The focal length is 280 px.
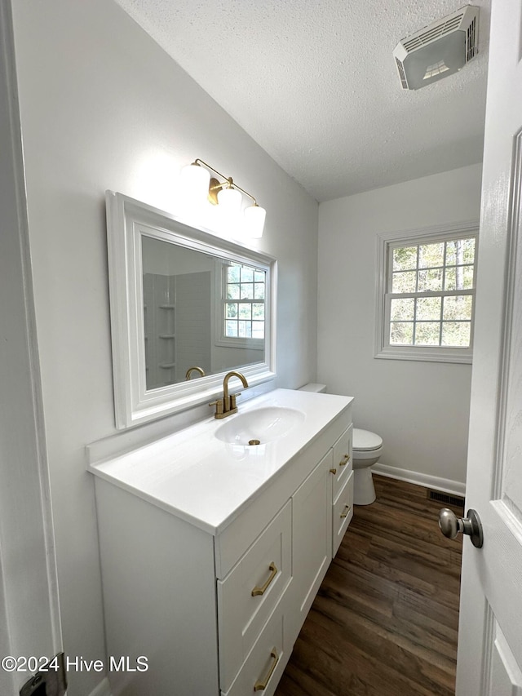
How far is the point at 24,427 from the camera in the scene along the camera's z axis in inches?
12.4

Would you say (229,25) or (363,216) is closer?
(229,25)

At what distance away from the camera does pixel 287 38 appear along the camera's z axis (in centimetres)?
113

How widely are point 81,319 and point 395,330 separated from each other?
7.53ft

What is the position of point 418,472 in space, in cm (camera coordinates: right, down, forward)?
(129, 102, 231)

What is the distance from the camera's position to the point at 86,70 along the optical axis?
884 millimetres

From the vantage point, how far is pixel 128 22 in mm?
1001

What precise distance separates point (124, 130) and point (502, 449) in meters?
1.40

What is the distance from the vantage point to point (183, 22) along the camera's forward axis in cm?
105

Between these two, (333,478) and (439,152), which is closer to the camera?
(333,478)

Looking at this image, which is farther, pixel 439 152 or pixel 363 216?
pixel 363 216

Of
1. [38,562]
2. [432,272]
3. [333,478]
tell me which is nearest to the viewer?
[38,562]

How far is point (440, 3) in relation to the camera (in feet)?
3.32

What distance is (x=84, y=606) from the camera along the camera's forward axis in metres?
0.94

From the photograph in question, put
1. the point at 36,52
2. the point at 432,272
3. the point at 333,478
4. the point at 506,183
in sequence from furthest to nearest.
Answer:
the point at 432,272 → the point at 333,478 → the point at 36,52 → the point at 506,183

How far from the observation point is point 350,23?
1072 mm

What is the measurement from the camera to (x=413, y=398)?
2297mm

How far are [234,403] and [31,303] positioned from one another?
1.21 metres

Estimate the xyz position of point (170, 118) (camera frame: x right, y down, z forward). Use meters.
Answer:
(-0.37, -0.94, 1.16)

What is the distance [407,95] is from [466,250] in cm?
121

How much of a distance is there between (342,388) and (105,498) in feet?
6.92

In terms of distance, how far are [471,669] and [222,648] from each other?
21.8 inches

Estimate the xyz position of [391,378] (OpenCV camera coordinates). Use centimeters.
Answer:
(110, 25, 238)
